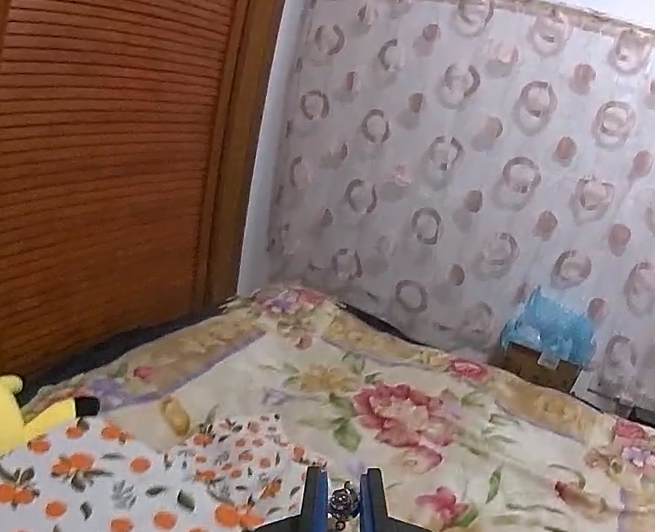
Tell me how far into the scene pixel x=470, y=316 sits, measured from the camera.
Around 83 inches.
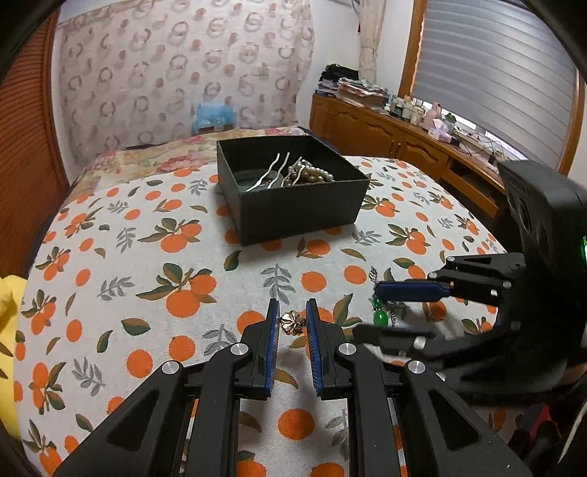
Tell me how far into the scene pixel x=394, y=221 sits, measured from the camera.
Around 10 inches.
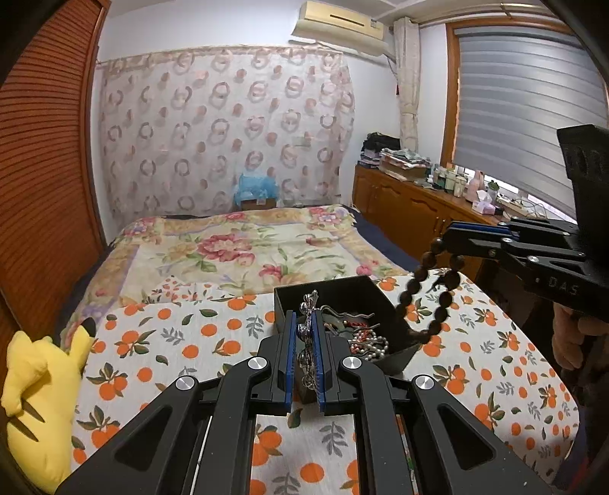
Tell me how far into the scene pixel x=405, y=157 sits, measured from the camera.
Around 61 inches.
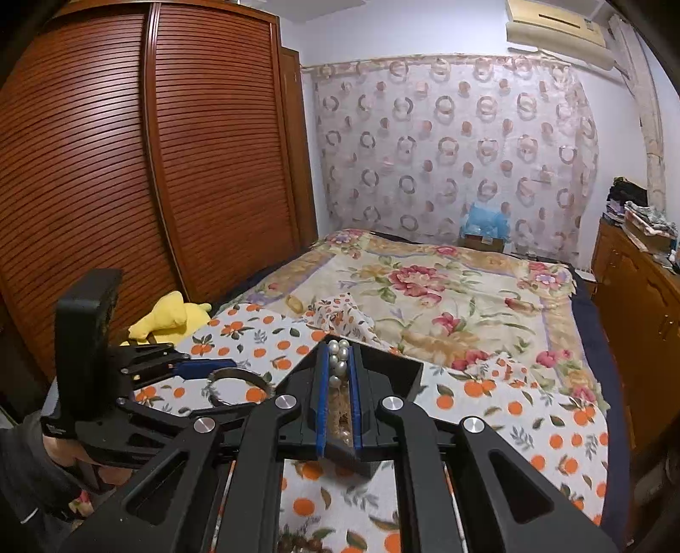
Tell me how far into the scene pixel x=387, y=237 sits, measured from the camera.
Around 60 inches.
